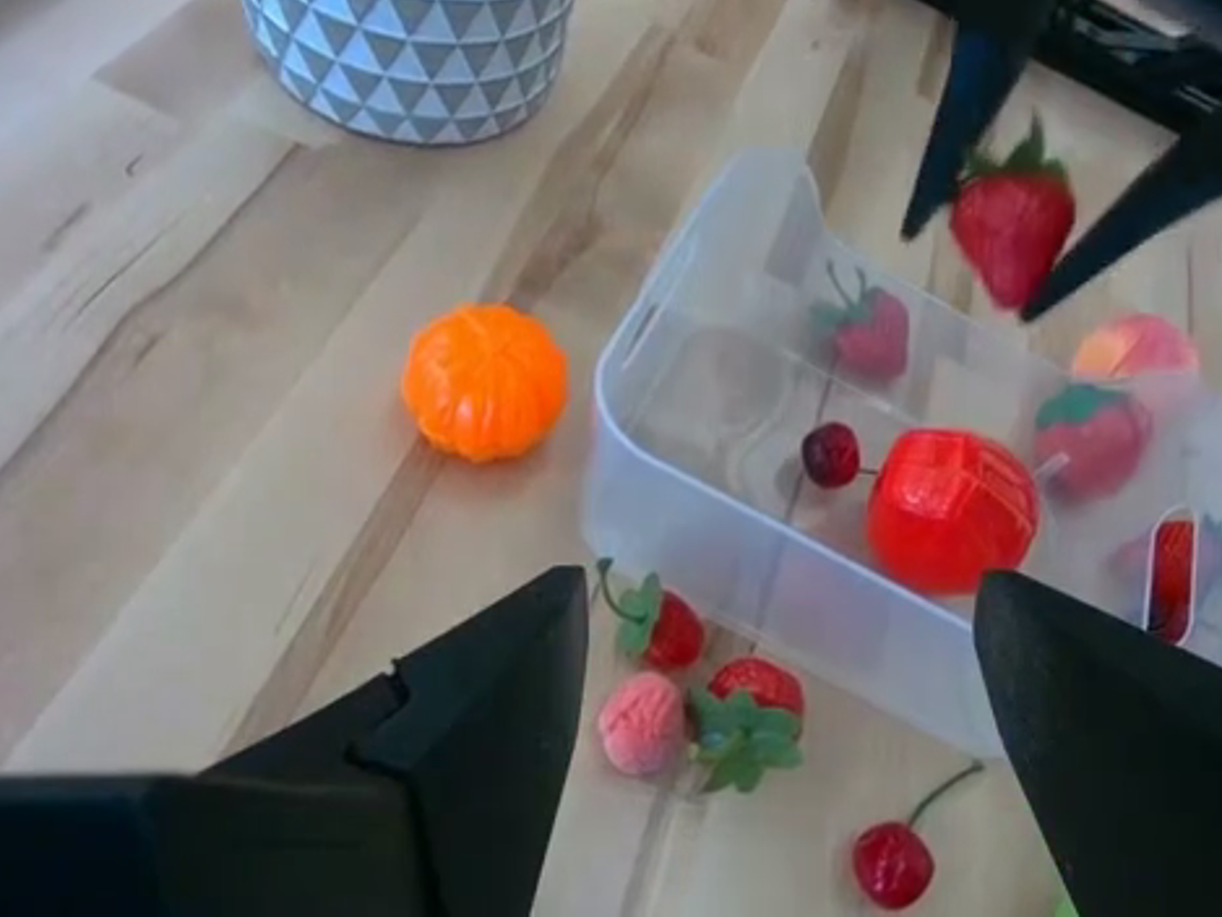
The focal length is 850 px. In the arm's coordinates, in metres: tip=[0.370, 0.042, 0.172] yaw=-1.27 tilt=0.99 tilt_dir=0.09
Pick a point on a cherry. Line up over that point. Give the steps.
Cherry: at (835, 454)
Going straight down, the gripper lands at: (568, 844)
Error right in the image ≈ 0.081 m
Error up in the image ≈ 0.133 m
Image right, in the arm's axes = (cos(yaw), sin(yaw)) = (cos(-1.27), sin(-1.27)) = (0.296, -0.955)
Image up, in the arm's axes = (-sin(yaw), cos(yaw)) = (0.955, 0.296)
Move = error right × image right + error up × image up = 0.081 × (0.296, -0.955) + 0.133 × (0.955, 0.296) = (0.151, -0.038) m
New position = tip + move = (0.370, 0.042) + (0.151, -0.038) = (0.521, 0.004) m
Distance to move = √(0.151² + (-0.038)²) = 0.156 m
Lined up to begin with (within 0.02 m)? 0.156 ≥ 0.02, so no
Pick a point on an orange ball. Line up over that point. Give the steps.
Orange ball: at (483, 384)
Going straight down, the gripper lands at: (568, 844)
Error right in the image ≈ -0.046 m
Error up in the image ≈ 0.123 m
Image right, in the arm's axes = (cos(yaw), sin(yaw)) = (cos(-1.27), sin(-1.27)) = (0.296, -0.955)
Image up, in the arm's axes = (-sin(yaw), cos(yaw)) = (0.955, 0.296)
Move = error right × image right + error up × image up = -0.046 × (0.296, -0.955) + 0.123 × (0.955, 0.296) = (0.104, 0.080) m
New position = tip + move = (0.370, 0.042) + (0.104, 0.080) = (0.474, 0.122) m
Distance to move = √(0.104² + 0.080²) = 0.131 m
Lined up to begin with (within 0.02 m)? 0.131 ≥ 0.02, so no
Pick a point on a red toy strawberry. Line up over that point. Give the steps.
Red toy strawberry: at (1017, 227)
Going straight down, the gripper lands at: (568, 844)
Error right in the image ≈ 0.082 m
Error up in the image ≈ 0.130 m
Image right, in the arm's axes = (cos(yaw), sin(yaw)) = (cos(-1.27), sin(-1.27)) = (0.296, -0.955)
Image up, in the arm's axes = (-sin(yaw), cos(yaw)) = (0.955, 0.296)
Move = error right × image right + error up × image up = 0.082 × (0.296, -0.955) + 0.130 × (0.955, 0.296) = (0.148, -0.040) m
New position = tip + move = (0.370, 0.042) + (0.148, -0.040) = (0.518, 0.002) m
Distance to move = √(0.148² + (-0.040)²) = 0.153 m
Lined up to begin with (within 0.02 m)? 0.153 ≥ 0.02, so no
